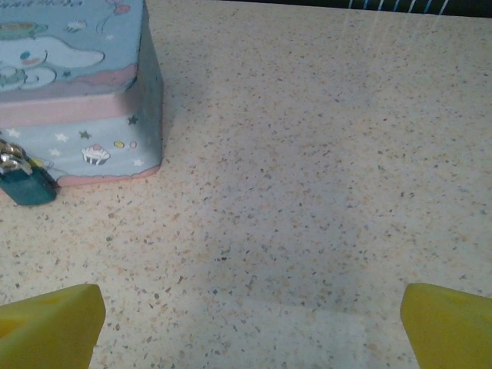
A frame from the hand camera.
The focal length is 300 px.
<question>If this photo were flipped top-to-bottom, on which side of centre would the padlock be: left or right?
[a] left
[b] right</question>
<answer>[a] left</answer>
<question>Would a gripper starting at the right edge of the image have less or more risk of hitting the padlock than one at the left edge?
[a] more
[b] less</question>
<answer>[b] less</answer>
